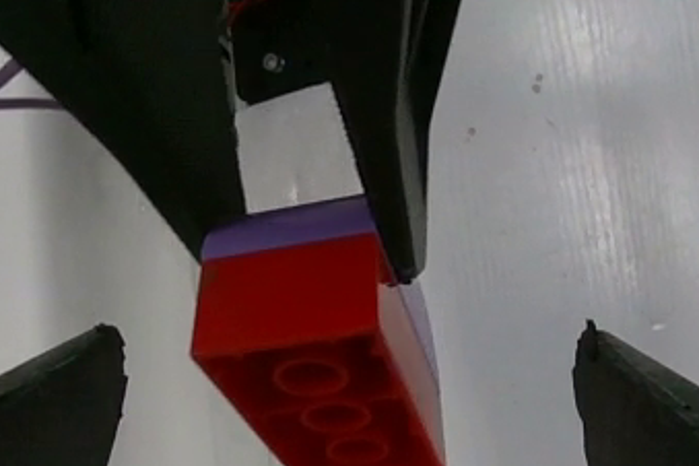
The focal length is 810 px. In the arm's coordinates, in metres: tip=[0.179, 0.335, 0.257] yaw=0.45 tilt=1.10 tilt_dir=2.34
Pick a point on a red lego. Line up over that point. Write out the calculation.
Red lego: at (306, 341)
Where the gripper would land: (346, 345)
Error right in the image ~ 0.007 m, after correcting for the viewing angle (in raw pixels, the point is left of the landing spot)
Error up in the image ~ 0.000 m
Image right, in the arm's axes = (cos(yaw), sin(yaw)) = (cos(0.45), sin(0.45)) = (0.900, 0.435)
Image up, in the arm's axes = (-sin(yaw), cos(yaw)) = (-0.435, 0.900)
Move = error right * image right + error up * image up = 0.007 * (0.900, 0.435) + 0.000 * (-0.435, 0.900) = (0.006, 0.003) m
Target = tip + move = (0.179, 0.335) + (0.006, 0.003) = (0.185, 0.338) m
Length of the move = sqrt(0.006**2 + 0.003**2) = 0.007 m
Lined up already (within 0.02 m)? 0.007 < 0.02, so yes
